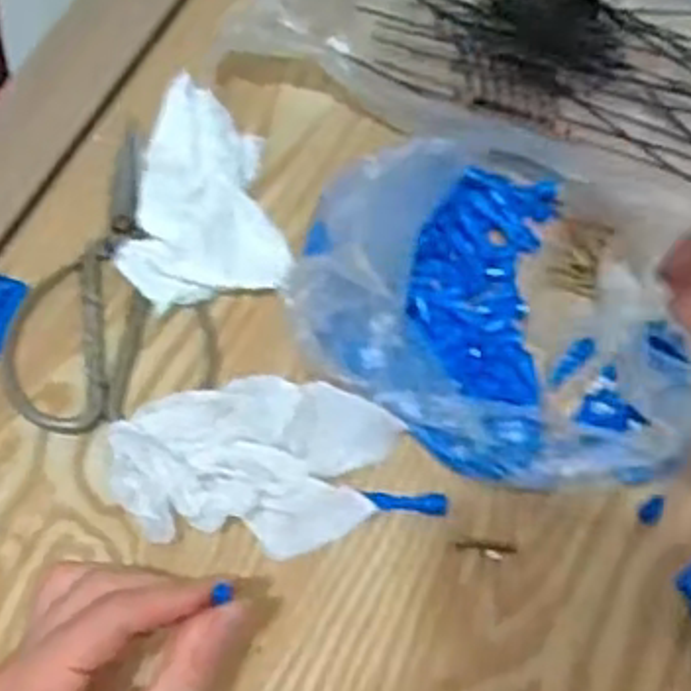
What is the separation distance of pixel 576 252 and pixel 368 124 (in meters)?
0.129

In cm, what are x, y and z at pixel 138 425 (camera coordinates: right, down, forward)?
(-8.6, 3.3, 46.8)

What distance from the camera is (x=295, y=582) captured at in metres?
0.460

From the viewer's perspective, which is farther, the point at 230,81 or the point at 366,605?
the point at 230,81

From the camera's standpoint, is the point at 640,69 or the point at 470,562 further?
the point at 640,69

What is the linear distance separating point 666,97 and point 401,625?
0.349m

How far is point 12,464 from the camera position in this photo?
18.64 inches

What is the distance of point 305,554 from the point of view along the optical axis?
46.9 centimetres

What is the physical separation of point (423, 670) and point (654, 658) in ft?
0.313

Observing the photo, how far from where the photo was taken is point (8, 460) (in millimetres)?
475

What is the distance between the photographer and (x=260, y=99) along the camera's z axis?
61.9 centimetres

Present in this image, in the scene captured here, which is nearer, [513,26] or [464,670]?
[464,670]

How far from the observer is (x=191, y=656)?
0.358 meters

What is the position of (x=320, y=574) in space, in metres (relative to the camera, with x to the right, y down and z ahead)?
(-0.010, 0.094, 0.464)

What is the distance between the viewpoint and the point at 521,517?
1.612 ft

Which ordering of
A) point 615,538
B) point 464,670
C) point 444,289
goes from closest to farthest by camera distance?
point 464,670, point 615,538, point 444,289

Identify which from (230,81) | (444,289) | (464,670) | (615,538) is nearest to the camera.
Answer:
(464,670)

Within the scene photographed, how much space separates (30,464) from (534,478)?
0.707 feet

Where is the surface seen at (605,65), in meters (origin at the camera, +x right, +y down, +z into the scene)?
(0.143, -0.154, 0.658)

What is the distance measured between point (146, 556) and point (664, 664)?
0.699 feet

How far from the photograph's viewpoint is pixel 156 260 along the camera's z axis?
0.514 m

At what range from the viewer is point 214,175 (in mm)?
552

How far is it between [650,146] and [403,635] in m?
0.314
